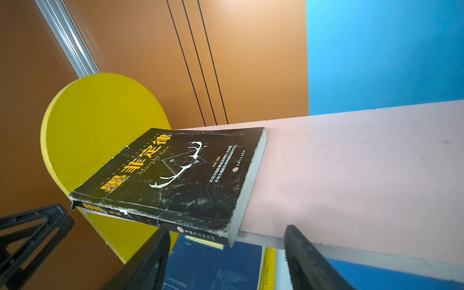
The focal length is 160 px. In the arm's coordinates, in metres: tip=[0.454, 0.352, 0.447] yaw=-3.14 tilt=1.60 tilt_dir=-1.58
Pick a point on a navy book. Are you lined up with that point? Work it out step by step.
Navy book: at (203, 267)
Going straight down, the gripper lands at: (235, 263)
Offset right in the image ≈ -0.100 m
Offset up in the image ≈ 0.117 m, ignoring height (the point only appears below the landing spot because of the viewpoint)
Image right, in the arm's axes = (cos(yaw), sin(yaw)) = (cos(-3.14), sin(-3.14)) = (-1.000, -0.002)
Image up, in the arm's axes = (-sin(yaw), cos(yaw)) = (0.002, -1.000)
Move = offset right × image right + offset up × image up = -0.100 × (-1.000, -0.002) + 0.117 × (0.002, -1.000) = (0.100, -0.117) m
Target = tip + move = (0.454, 0.352) + (0.100, -0.117) = (0.554, 0.235) m
Length of the move = √(0.100² + (-0.117)²) = 0.154 m
Lined up (within 0.02 m)? 0.154 ≥ 0.02, so no
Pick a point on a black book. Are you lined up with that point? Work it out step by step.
Black book: at (177, 181)
Going straight down, the gripper lands at: (235, 263)
Offset right in the image ≈ -0.049 m
Offset up in the image ≈ 0.065 m
Image right, in the arm's axes = (cos(yaw), sin(yaw)) = (cos(-3.14), sin(-3.14)) = (-1.000, -0.002)
Image up, in the arm's axes = (-sin(yaw), cos(yaw)) = (0.002, -1.000)
Move = offset right × image right + offset up × image up = -0.049 × (-1.000, -0.002) + 0.065 × (0.002, -1.000) = (0.049, -0.065) m
Target = tip + move = (0.454, 0.352) + (0.049, -0.065) = (0.503, 0.287) m
Length of the move = √(0.049² + (-0.065)²) = 0.081 m
Lined up (within 0.02 m)? 0.081 ≥ 0.02, so no
